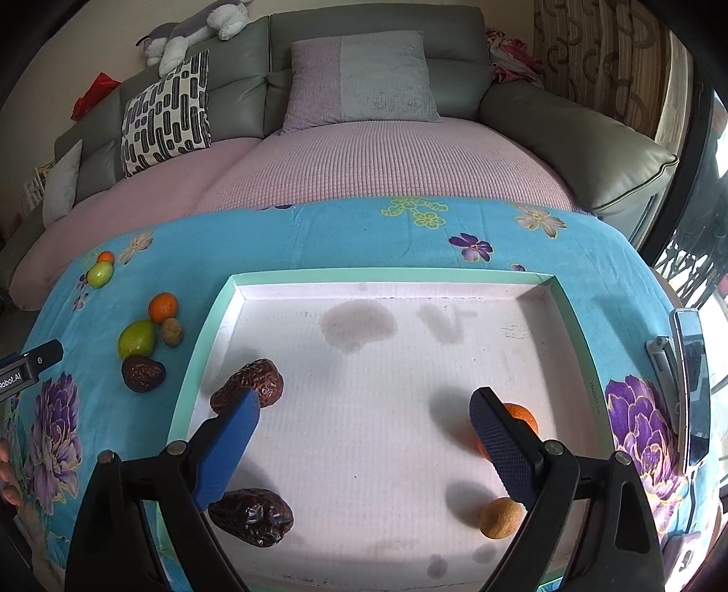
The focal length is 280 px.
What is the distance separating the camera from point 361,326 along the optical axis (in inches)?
8.68

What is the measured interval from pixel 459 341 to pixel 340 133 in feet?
1.780

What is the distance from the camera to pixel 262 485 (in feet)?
0.486

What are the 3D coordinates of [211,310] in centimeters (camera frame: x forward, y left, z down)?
(20.3, 12.3, -0.2)

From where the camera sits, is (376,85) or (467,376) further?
(376,85)

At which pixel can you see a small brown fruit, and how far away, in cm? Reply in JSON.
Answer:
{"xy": [501, 517], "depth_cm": 10.9}

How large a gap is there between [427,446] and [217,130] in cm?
103.3

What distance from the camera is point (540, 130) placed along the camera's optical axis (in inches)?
17.31

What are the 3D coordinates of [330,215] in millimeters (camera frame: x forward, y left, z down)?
(323, 39, -119)

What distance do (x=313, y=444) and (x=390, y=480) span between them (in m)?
0.054

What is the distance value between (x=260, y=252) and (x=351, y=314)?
0.141 meters

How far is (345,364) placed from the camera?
7.89 inches

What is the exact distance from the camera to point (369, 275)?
22.4 centimetres

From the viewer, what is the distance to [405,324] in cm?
21.9

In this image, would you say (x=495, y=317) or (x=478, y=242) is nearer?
(x=495, y=317)

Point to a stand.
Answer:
[663,364]

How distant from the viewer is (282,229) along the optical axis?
1.029 ft

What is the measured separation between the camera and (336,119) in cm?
57.7

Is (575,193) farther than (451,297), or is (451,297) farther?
(575,193)
